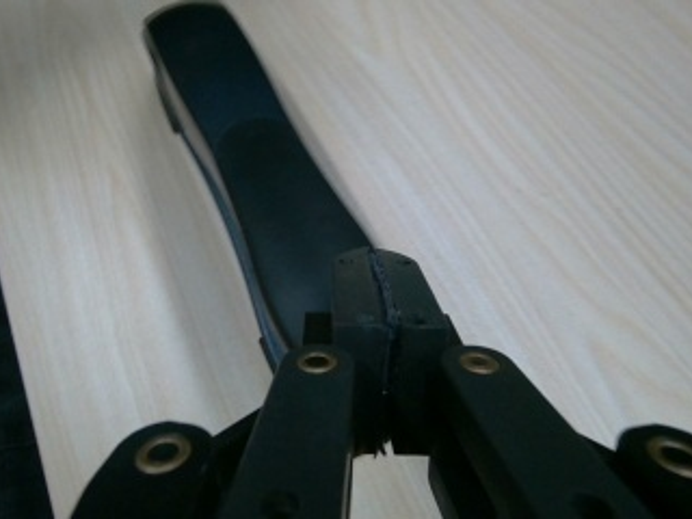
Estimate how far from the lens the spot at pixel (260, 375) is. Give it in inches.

Close to 8.4 inches.

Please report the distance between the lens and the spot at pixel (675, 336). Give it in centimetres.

Depth: 22.5 centimetres.

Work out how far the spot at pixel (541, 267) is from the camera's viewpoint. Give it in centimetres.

The spot at pixel (541, 267) sits about 23.7 centimetres away.

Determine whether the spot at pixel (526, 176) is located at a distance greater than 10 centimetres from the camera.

Yes.

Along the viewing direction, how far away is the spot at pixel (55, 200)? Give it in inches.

Roughly 9.7 inches.

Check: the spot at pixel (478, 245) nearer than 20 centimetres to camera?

No.

